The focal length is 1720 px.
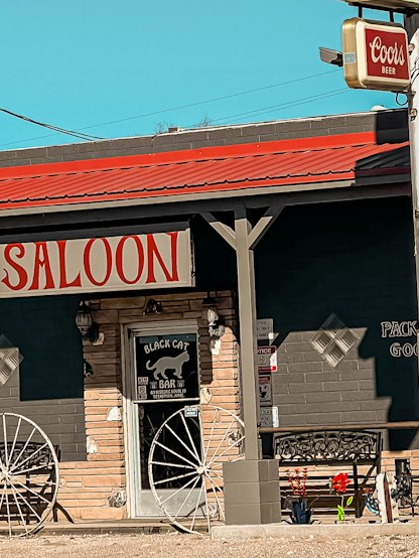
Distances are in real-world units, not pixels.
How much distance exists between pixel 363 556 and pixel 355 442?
177 inches

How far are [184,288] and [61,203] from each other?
183 cm

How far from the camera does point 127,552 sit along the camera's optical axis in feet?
57.2

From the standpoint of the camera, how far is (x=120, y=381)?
21481mm

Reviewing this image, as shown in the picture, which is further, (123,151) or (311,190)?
(123,151)

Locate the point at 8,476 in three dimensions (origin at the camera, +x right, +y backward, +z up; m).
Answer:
(-2.43, -20.99, -2.38)

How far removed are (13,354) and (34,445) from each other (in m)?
1.22

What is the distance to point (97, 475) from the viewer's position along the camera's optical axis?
21.6 m

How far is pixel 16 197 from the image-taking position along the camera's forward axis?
2042 cm

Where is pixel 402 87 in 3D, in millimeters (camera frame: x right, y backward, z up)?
(1835, -16348, 1822)

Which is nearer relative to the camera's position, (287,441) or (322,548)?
(322,548)

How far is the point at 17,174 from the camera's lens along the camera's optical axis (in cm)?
2260

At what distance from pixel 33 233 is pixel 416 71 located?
5.95m

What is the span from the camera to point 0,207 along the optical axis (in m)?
20.0

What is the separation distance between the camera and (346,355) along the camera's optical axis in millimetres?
20468

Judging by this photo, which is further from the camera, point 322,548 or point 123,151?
point 123,151

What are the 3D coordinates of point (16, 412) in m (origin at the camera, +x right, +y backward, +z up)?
(-2.45, -22.00, -1.69)

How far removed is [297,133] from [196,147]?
1.44 meters

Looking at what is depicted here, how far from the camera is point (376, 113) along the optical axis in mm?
20511

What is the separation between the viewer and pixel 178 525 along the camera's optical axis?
757 inches

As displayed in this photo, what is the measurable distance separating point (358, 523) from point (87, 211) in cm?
466
